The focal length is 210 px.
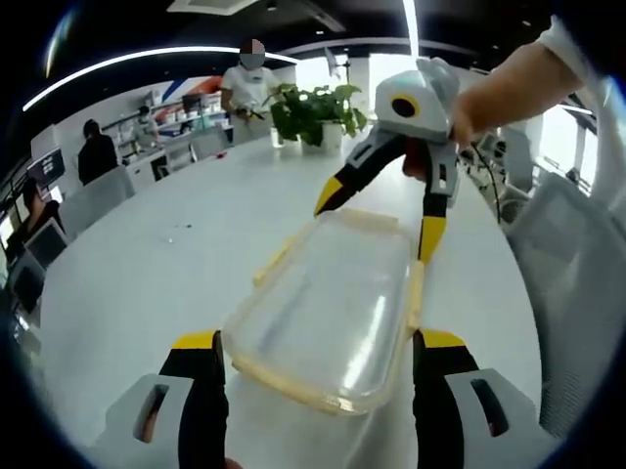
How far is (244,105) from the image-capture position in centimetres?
121.8

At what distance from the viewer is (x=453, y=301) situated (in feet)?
0.631

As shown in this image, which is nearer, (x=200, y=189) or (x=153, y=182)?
(x=200, y=189)

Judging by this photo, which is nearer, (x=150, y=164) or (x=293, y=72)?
(x=150, y=164)

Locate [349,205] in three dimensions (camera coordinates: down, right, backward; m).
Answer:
(-0.055, 0.059, -0.385)

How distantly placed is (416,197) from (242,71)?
1.577 meters

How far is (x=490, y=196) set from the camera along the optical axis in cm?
211.0

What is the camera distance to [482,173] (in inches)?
102.56

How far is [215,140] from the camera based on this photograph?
7.705 feet

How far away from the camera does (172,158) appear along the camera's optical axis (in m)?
2.106

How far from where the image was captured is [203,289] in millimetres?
226

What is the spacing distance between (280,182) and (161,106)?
5271 mm

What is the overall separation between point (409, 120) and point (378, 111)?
0.116 feet

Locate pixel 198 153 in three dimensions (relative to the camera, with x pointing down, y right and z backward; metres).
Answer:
(-1.089, -1.618, -2.301)

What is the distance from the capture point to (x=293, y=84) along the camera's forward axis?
651mm

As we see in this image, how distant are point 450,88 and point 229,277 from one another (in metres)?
0.338

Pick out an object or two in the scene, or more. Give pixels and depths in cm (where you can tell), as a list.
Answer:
- container (333, 303)
- potted plant (313, 111): 60.7 cm
- table (147, 263): 26.5 cm
